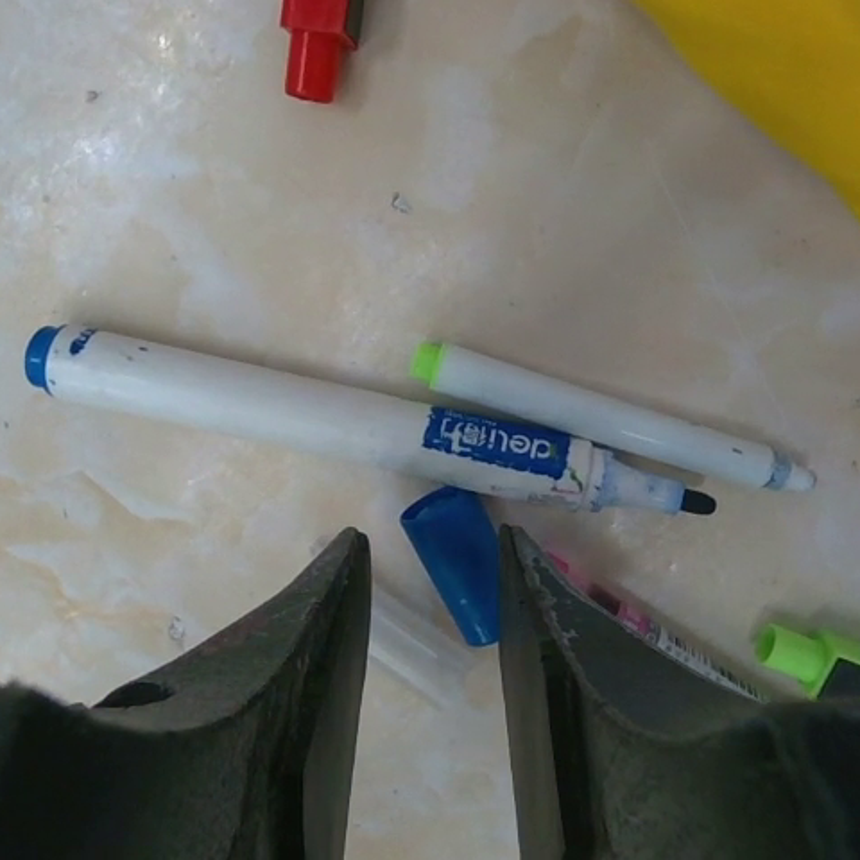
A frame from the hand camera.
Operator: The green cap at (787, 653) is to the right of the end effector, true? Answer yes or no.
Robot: Yes.
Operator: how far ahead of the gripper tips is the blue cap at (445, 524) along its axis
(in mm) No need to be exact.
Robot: 5 mm.
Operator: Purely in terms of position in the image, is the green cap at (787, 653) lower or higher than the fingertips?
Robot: Lower.
